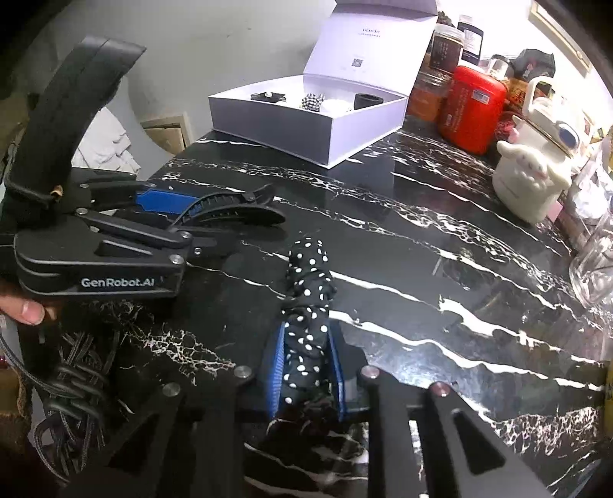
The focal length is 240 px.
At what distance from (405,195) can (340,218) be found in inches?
3.16

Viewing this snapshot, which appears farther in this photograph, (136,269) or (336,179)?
(336,179)

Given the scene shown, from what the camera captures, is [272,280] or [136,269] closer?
[136,269]

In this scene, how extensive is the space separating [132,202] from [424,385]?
0.746 feet

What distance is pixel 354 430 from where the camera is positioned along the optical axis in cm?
9.8

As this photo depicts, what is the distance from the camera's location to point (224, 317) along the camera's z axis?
5.31 inches

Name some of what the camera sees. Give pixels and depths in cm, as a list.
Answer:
- clip (234, 211): 15.9 cm
- black polka-dot scrunchie (308, 307): 11.7 cm

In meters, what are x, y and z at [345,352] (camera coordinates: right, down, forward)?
(0.017, 0.036, 0.092)

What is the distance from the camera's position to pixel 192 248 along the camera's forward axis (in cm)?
12.0

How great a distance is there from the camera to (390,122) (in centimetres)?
28.5

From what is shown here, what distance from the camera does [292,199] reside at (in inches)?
7.87

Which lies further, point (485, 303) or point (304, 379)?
point (485, 303)

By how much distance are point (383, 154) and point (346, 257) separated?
0.179 meters

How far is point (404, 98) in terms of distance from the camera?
0.287 meters

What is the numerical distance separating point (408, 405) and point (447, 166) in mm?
313

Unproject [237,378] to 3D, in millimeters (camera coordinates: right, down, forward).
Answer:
(-23, 40, 73)

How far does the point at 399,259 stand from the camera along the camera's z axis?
0.535 feet

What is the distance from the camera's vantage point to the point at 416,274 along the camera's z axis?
6.10 inches
